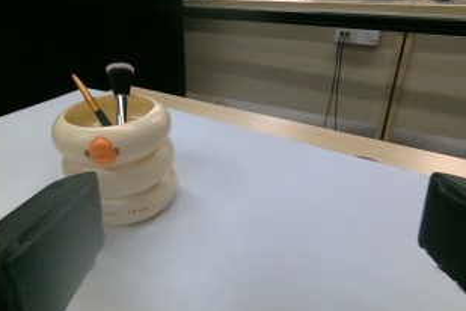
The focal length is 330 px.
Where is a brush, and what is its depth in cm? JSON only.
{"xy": [121, 71], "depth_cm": 30.8}
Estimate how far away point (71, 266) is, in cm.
7.3
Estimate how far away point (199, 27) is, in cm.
170.1
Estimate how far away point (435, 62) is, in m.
1.27
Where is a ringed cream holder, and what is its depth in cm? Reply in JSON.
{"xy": [125, 151], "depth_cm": 26.0}
